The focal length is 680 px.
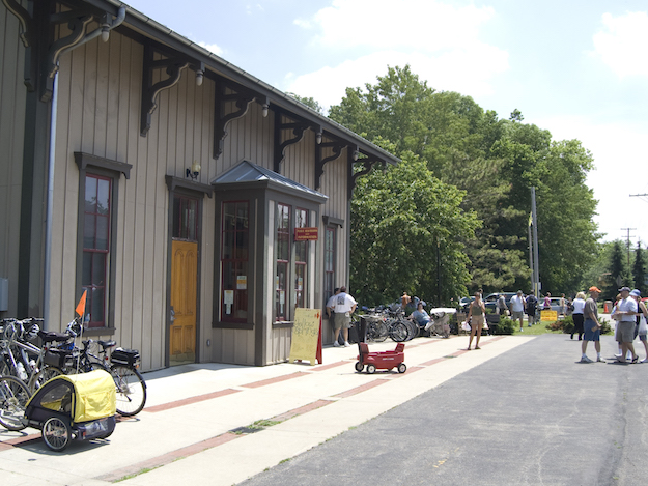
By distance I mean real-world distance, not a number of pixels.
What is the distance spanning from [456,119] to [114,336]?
4434cm

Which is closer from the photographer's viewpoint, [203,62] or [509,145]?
[203,62]

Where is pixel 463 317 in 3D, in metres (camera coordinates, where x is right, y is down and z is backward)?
(5.31, 2.84, -26.14)

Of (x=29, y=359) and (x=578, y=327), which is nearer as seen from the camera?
(x=29, y=359)

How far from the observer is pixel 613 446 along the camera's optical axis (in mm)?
7513

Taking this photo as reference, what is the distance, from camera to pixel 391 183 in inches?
1128

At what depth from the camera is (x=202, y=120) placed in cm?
1373

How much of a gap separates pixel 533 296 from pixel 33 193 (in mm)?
29665

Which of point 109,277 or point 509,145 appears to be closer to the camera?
point 109,277

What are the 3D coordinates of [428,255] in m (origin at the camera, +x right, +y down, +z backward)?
(4.31, 0.52, -28.32)

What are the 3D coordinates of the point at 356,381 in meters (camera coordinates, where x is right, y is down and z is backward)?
(0.57, 2.50, -12.24)

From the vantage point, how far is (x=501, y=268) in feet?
152

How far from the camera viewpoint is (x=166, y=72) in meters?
12.1

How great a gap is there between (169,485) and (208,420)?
2.72 metres

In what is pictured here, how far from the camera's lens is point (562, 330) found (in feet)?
91.6

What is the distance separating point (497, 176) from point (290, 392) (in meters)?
41.6

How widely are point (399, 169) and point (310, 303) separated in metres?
14.5

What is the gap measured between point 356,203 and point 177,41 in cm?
1688

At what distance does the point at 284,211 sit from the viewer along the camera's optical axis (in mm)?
14472

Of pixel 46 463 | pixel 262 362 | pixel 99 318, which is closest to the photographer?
pixel 46 463

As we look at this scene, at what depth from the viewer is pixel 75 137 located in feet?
34.2

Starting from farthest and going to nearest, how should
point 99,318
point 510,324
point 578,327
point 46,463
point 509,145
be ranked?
point 509,145 → point 510,324 → point 578,327 → point 99,318 → point 46,463

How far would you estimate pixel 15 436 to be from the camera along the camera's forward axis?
7432 mm
